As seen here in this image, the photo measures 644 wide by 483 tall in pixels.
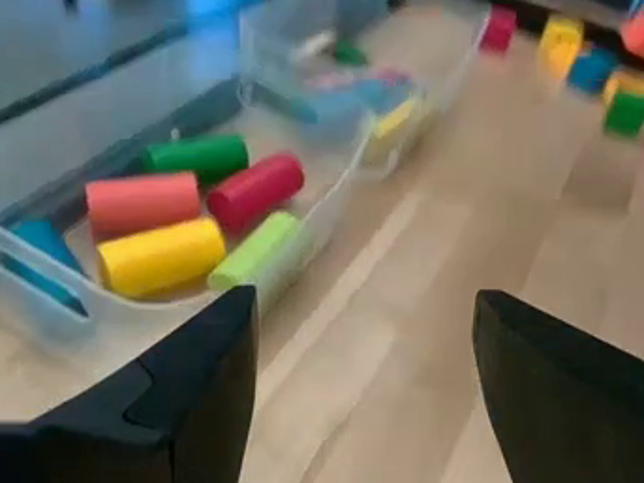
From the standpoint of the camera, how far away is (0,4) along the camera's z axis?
7.806 feet

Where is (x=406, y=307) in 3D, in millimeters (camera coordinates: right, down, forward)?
(47, 37, 347)

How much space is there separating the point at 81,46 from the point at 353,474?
7.608ft

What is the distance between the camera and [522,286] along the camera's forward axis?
37.5cm

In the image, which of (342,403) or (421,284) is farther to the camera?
(421,284)

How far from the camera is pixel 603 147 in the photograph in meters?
0.523

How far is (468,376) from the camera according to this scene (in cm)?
31.8

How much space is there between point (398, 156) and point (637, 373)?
1.242 feet

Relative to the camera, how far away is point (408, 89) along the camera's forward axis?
0.480 m

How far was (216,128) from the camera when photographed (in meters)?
0.421

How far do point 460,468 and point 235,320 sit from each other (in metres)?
0.220

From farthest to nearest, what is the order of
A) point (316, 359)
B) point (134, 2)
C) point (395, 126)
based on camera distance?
point (134, 2) → point (395, 126) → point (316, 359)

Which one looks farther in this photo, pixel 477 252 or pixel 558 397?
pixel 477 252

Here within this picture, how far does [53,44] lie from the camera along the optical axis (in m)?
2.200

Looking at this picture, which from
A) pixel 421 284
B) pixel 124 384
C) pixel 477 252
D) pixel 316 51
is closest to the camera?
pixel 124 384

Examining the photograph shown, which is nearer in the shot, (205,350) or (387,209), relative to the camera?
(205,350)

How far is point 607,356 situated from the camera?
0.080 metres

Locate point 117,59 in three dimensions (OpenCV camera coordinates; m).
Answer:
(-0.761, -0.677, 2.193)

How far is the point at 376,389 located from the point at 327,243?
105 millimetres

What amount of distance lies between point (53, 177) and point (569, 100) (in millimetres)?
469

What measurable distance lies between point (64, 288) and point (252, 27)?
268 millimetres

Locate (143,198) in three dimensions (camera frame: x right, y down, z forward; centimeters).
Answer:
(-9.9, -2.4, 33.1)

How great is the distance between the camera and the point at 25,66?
2.057 m
